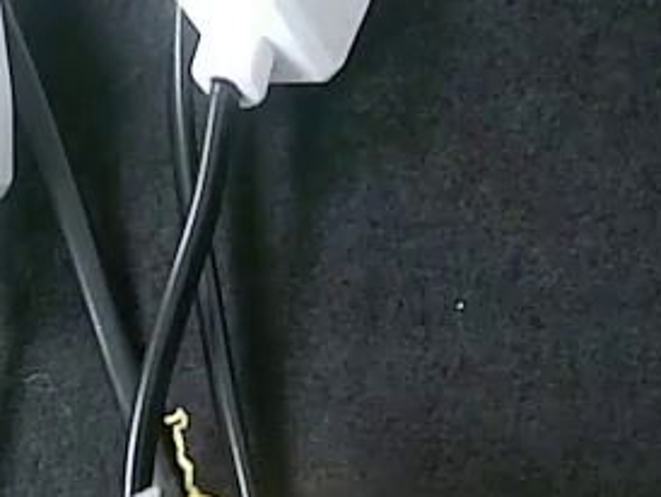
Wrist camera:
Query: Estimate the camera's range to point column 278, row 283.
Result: About 15.9 cm
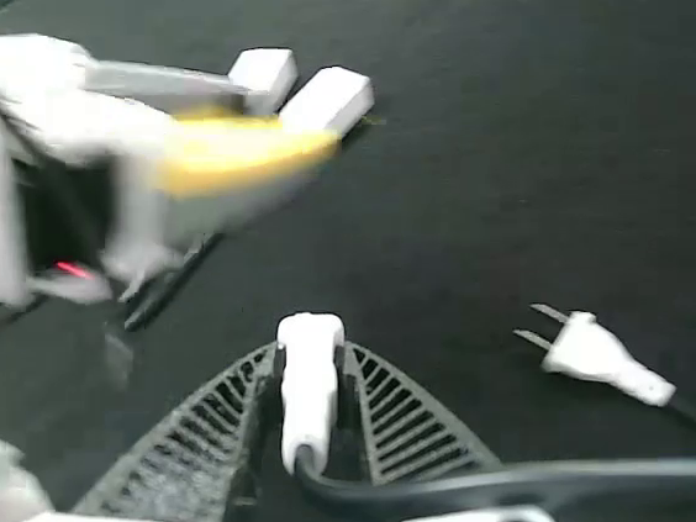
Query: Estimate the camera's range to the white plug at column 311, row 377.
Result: About 11.7 cm
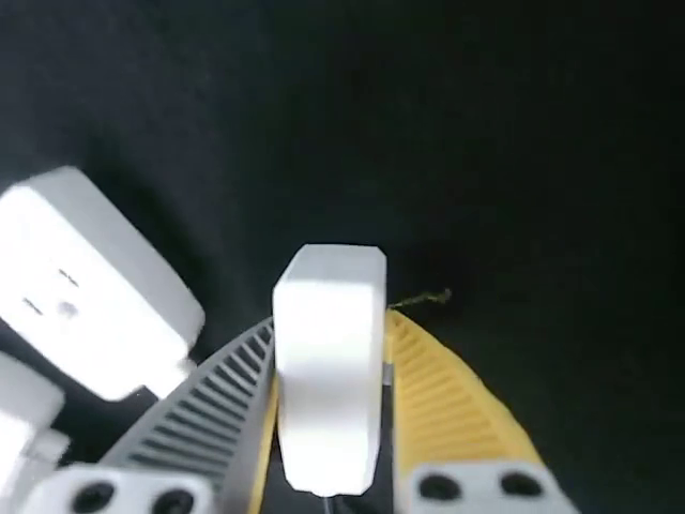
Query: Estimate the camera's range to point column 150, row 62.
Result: About 10.4 cm
